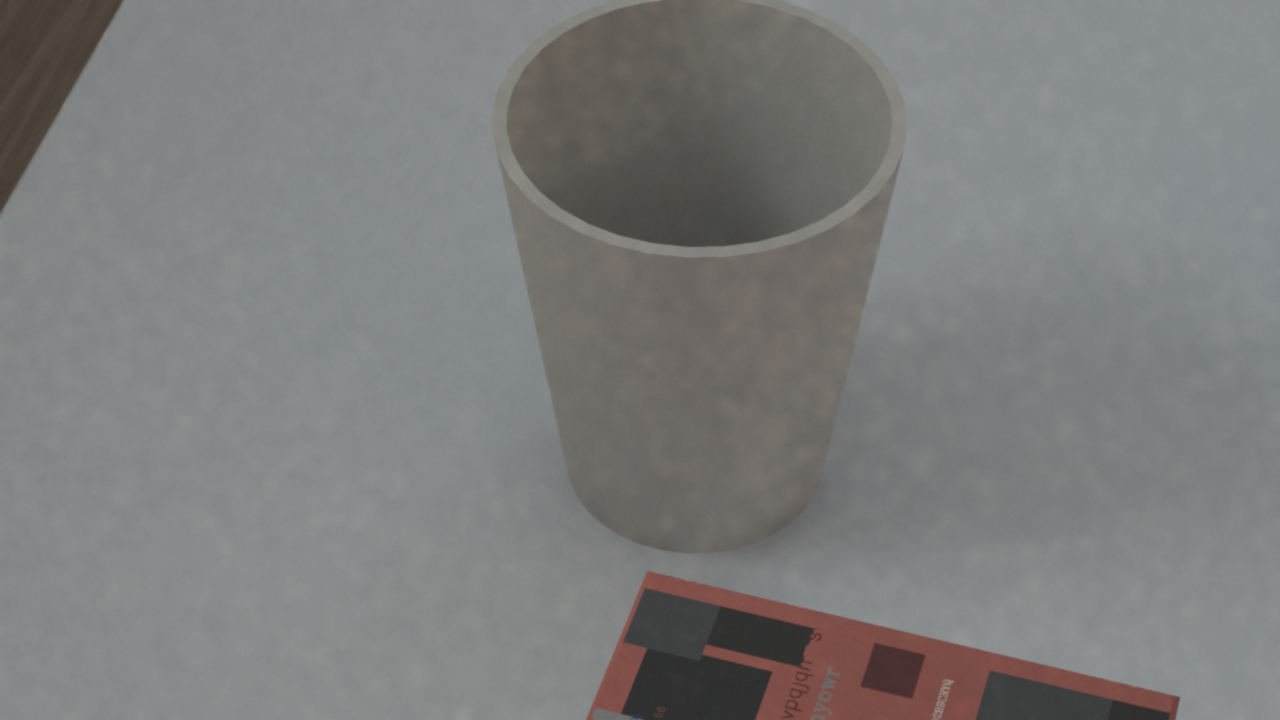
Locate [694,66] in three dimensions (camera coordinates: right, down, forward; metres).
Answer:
(0.012, -0.064, 0.604)

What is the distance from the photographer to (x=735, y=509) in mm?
605

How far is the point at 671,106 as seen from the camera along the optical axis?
2.001 ft

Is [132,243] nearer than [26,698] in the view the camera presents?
No

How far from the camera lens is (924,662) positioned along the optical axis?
13.89 inches

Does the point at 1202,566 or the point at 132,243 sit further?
the point at 132,243

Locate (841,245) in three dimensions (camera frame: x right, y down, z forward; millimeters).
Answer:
(40, -23, 550)

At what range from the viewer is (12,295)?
0.677 metres

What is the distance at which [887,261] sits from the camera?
684 millimetres

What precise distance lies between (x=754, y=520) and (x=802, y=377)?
0.156 ft

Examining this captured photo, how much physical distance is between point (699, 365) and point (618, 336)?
18 millimetres

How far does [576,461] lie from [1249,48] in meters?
0.245

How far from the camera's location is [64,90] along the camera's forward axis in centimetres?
144.5

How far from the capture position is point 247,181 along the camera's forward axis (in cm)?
70.7

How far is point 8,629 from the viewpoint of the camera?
60.3cm

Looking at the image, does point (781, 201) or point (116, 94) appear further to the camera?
point (116, 94)

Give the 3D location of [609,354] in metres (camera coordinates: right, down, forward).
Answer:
(-0.006, -0.001, 0.568)

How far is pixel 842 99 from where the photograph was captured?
590mm

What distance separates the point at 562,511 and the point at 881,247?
117 millimetres

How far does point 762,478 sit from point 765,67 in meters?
0.089

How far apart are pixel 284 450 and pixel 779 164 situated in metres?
0.133
